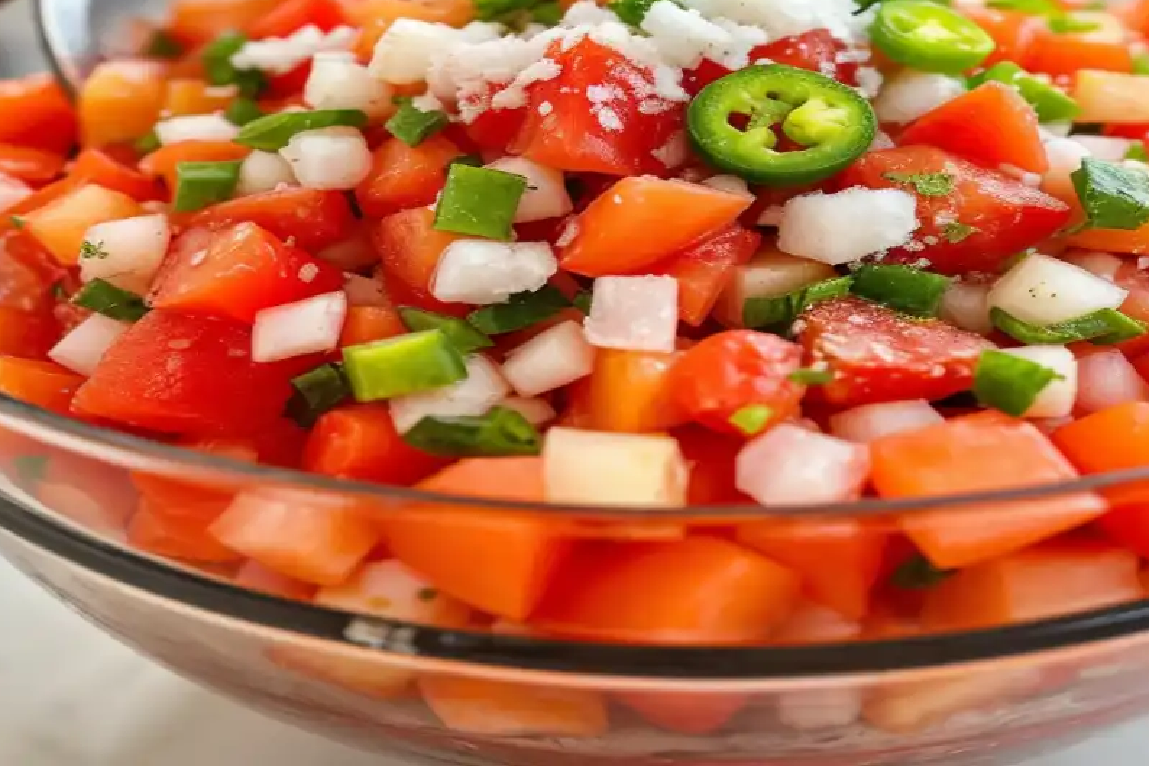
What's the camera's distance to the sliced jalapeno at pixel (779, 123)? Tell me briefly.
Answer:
The sliced jalapeno at pixel (779, 123) has a depth from the camera of 29.6 cm.
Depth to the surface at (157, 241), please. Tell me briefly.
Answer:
The surface at (157, 241) is at a depth of 30.3 cm.
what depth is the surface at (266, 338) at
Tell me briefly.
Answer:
From the lens, the surface at (266, 338) is about 28.0 cm away.
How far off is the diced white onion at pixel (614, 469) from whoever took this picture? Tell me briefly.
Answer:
Along the camera's viewing axis, the diced white onion at pixel (614, 469) is 25.3 cm out.
